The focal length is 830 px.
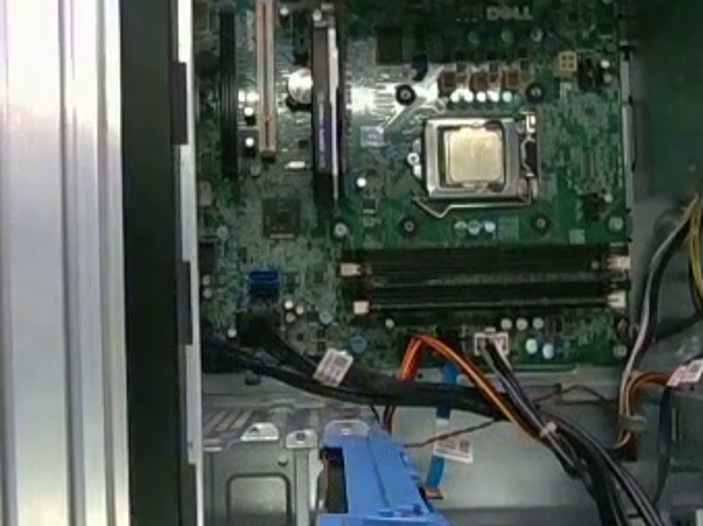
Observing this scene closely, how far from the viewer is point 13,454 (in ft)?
1.535

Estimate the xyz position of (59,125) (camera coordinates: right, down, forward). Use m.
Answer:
(-0.172, -0.081, 0.483)

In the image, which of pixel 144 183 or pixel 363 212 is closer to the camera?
pixel 144 183

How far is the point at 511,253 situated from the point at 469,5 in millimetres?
145

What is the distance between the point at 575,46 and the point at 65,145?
0.993 feet

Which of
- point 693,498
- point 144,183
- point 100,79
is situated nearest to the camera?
point 144,183

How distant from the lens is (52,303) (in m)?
0.475

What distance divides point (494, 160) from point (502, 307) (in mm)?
83

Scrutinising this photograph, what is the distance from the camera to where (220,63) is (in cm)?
46.6

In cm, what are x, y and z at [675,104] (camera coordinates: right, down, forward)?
(16.8, -8.2, 43.4)

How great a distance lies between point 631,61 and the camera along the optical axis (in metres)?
0.491

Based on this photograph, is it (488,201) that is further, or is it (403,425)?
(488,201)

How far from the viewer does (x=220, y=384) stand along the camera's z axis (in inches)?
18.35

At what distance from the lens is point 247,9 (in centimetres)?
47.2

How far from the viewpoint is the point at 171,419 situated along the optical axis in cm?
30.0

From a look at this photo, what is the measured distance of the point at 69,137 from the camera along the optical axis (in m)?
0.485

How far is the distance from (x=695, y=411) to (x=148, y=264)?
260mm

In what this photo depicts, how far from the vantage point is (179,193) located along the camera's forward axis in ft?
1.018

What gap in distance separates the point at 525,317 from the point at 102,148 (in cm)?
26.5

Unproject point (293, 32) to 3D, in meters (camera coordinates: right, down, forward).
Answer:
(-0.033, -0.130, 0.470)

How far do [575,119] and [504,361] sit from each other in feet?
0.499

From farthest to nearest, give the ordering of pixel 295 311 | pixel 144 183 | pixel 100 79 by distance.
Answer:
pixel 100 79 → pixel 295 311 → pixel 144 183
